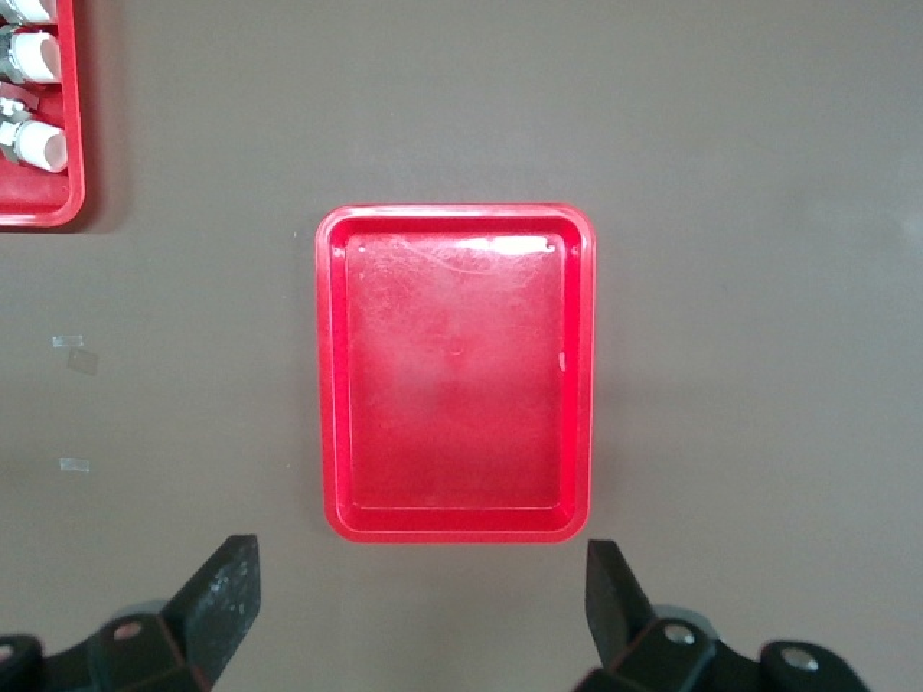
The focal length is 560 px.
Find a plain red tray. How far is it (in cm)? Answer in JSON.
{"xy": [335, 375], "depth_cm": 55.2}
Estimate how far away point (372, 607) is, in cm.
60.1
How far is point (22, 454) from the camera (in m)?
0.589
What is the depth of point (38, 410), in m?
0.583
